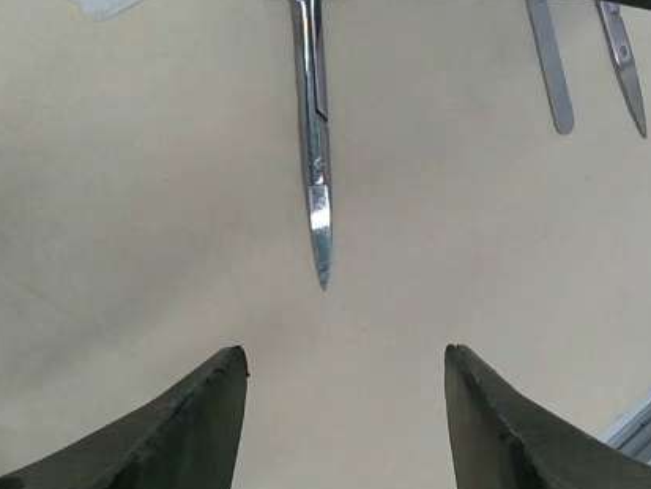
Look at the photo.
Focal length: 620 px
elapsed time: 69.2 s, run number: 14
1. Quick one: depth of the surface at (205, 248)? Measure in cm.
22.2 centimetres
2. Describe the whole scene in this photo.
A pair of dark gripper fingers reaches in from the bottom corners over a plain beige surface. A shiny metal tool with a pointed tip, which looks like closed scissors, comes down from the top edge near the middle. Two more metal tools, one with a rounded end and one with a pointed tip, are partly visible at the top right.
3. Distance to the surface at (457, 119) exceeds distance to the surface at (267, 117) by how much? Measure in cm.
3.4 centimetres
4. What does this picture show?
It shows a gripper's view of several metal hand tools spread out on a pale surface.
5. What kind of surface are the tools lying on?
They are lying on a plain, flat beige surface.
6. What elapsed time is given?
The elapsed time given is 69.2 s.
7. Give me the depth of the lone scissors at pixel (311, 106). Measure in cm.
22.6 centimetres
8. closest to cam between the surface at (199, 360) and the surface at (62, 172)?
the surface at (62, 172)
